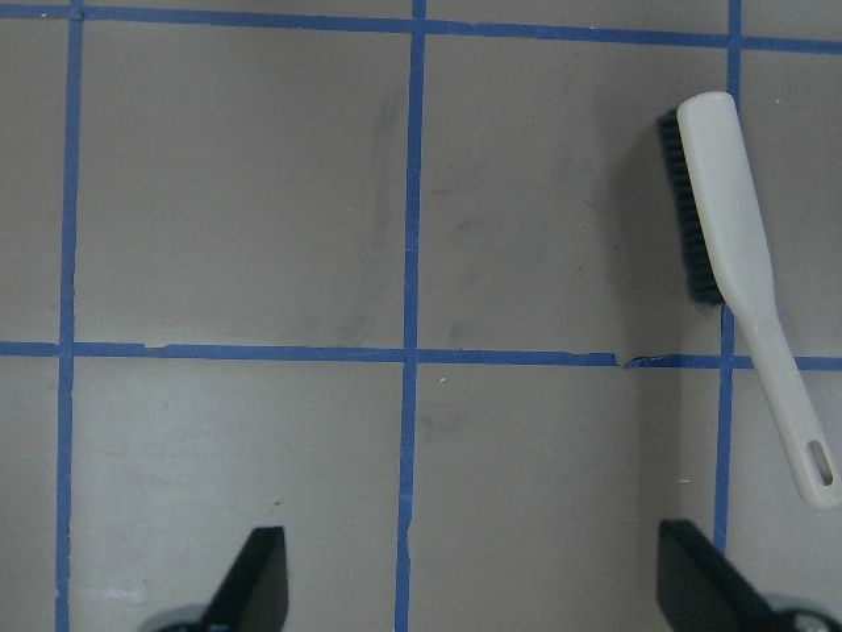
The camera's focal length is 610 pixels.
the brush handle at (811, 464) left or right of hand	right
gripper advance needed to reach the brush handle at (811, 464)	207 mm
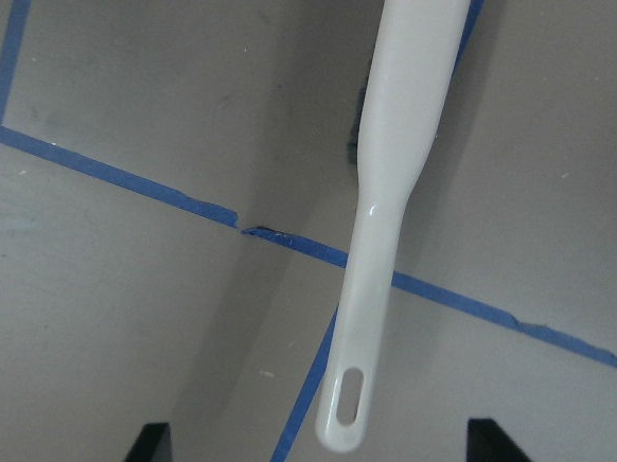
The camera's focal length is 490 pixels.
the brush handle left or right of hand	right
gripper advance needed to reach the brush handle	87 mm
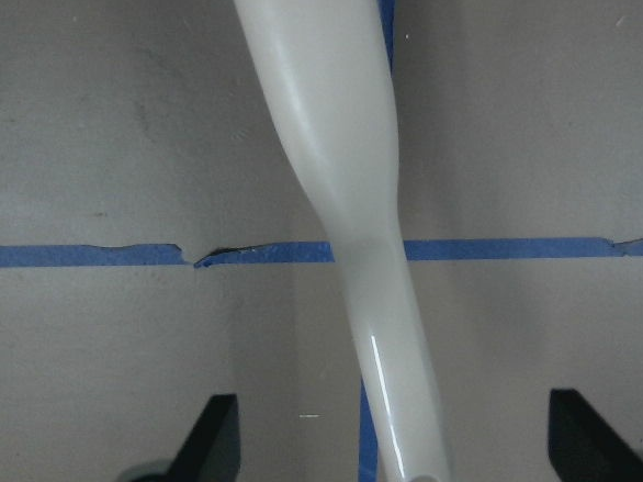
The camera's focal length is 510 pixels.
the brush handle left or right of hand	left
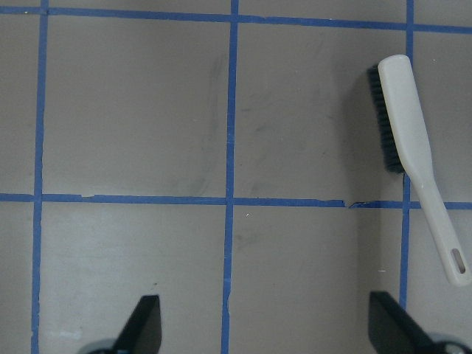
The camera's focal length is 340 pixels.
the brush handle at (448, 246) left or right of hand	right
